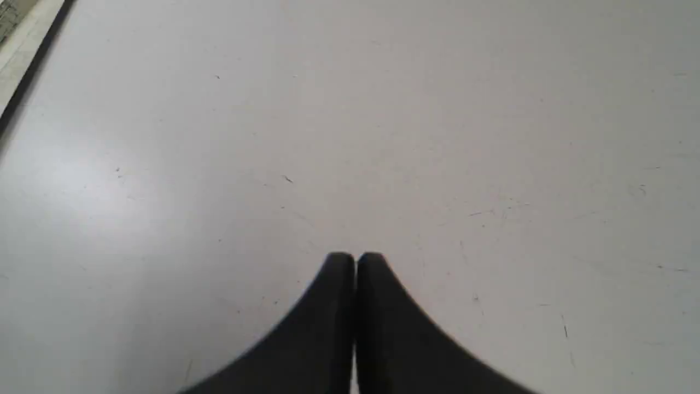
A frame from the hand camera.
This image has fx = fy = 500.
How far does the point at (394, 279) lie from the point of view of this shot? Give it in meters. Leave out the unit.
0.101

What's the camera depth reading for the point at (611, 289)? Give it in meters. Leave out the unit.
0.297

Looking at this photo, is the point at (7, 63) farther from the camera than the point at (638, 125)? (Y/N)
Y

Depth of the point at (596, 82) from the viewer? Give it in meters. Leave out the unit.
0.377

